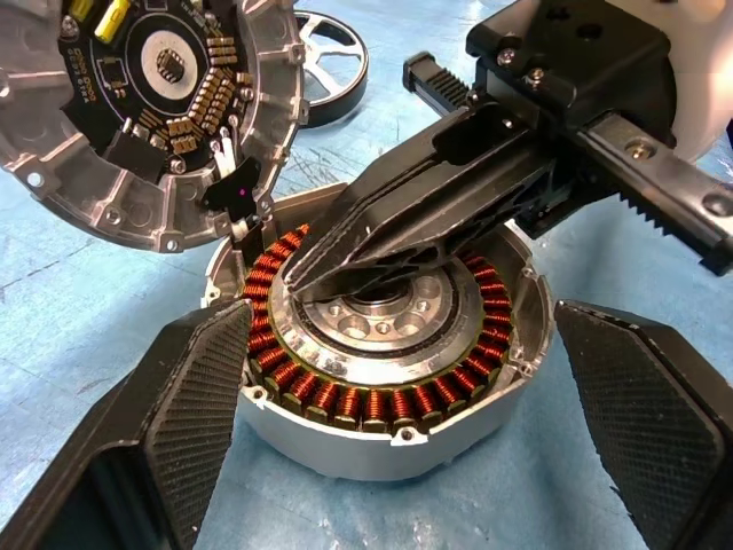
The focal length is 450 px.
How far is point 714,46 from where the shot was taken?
9.4 centimetres

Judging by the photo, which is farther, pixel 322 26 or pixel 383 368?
pixel 322 26

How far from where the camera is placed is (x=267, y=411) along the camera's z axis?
3.68 inches

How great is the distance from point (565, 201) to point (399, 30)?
10.58 inches

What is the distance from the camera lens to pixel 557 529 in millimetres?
110

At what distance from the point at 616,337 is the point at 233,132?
106 millimetres

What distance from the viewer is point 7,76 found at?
76 millimetres

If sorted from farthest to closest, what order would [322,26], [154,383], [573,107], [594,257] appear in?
[322,26]
[594,257]
[573,107]
[154,383]

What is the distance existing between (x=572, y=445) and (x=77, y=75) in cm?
14.9

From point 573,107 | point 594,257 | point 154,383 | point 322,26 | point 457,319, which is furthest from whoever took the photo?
point 322,26

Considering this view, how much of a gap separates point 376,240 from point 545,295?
0.05 m

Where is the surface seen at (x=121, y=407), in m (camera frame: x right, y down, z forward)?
(-0.034, 0.018, 0.063)

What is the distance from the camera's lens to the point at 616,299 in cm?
16.5

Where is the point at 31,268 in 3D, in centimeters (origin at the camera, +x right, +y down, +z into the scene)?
(-11.9, -0.3, 15.9)

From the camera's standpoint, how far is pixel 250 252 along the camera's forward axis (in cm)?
13.3

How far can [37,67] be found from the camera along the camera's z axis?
0.08 m

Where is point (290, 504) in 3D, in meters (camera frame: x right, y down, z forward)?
(-0.019, 0.056, 0.112)

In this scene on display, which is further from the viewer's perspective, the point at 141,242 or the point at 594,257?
the point at 594,257

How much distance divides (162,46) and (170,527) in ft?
0.33

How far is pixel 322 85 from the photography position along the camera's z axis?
0.24 m

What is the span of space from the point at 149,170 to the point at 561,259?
14.8 cm

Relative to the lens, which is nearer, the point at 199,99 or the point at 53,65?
the point at 53,65

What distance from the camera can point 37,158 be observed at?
0.08m
